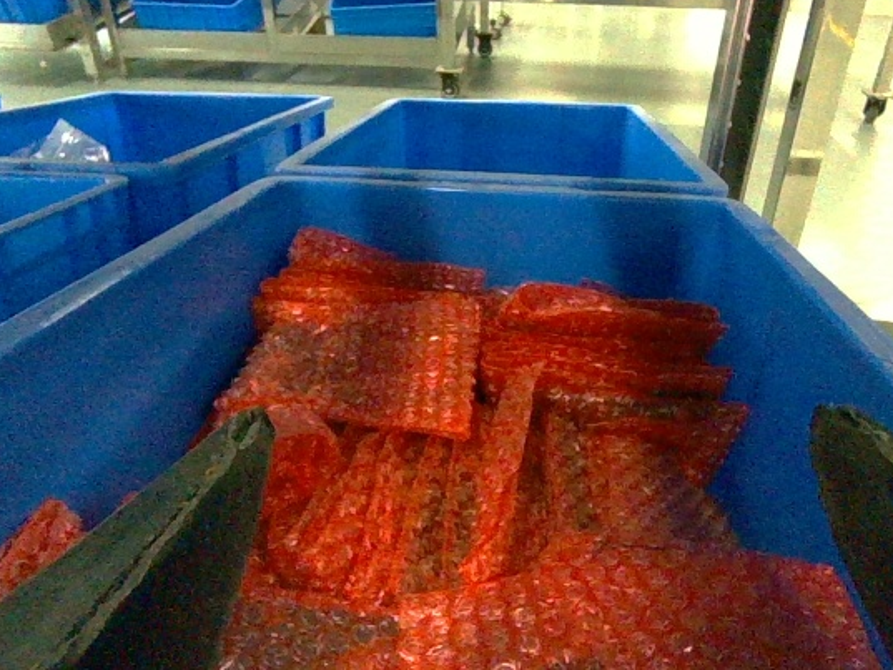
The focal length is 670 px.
Question: is the gripper right of the large blue crate near <17, 236>
Answer: Yes

Question: In the direction the fingers point, how far is the large blue crate near <17, 236> ahead of the jaws?
Answer: ~27.0 cm

